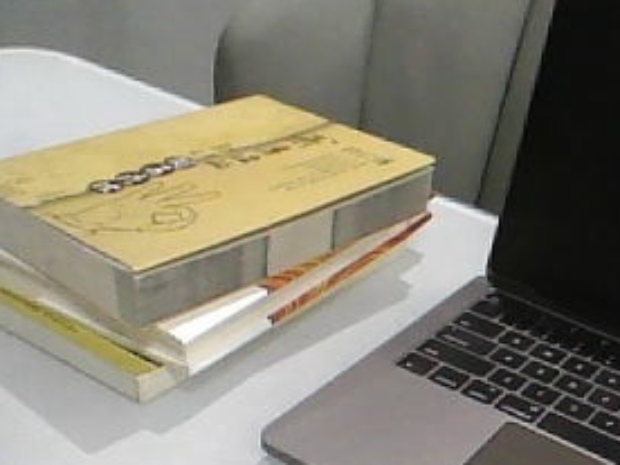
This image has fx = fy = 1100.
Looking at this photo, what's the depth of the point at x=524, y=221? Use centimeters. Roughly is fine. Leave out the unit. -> 62
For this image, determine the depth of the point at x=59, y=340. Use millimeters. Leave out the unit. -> 546
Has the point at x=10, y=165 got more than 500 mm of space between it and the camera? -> yes
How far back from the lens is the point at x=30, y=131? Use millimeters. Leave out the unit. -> 795
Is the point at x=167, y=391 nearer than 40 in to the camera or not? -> yes
